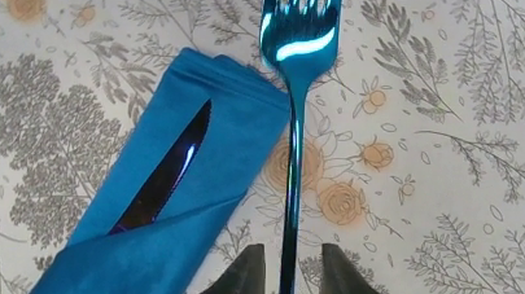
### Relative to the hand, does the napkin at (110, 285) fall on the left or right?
Left

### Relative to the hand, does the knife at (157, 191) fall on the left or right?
Left

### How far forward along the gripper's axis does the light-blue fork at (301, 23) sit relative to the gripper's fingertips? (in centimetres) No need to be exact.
Roughly 5 cm

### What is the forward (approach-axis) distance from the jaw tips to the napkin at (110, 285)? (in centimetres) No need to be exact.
Roughly 8 cm

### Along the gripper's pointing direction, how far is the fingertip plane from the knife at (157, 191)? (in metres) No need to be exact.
Roughly 0.14 m

